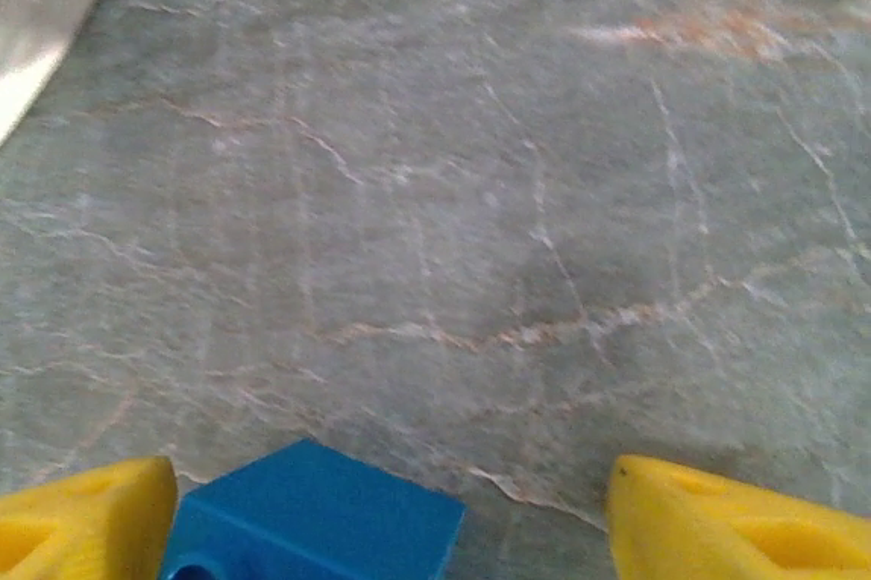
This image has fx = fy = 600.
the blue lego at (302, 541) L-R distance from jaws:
left: 0.4 in
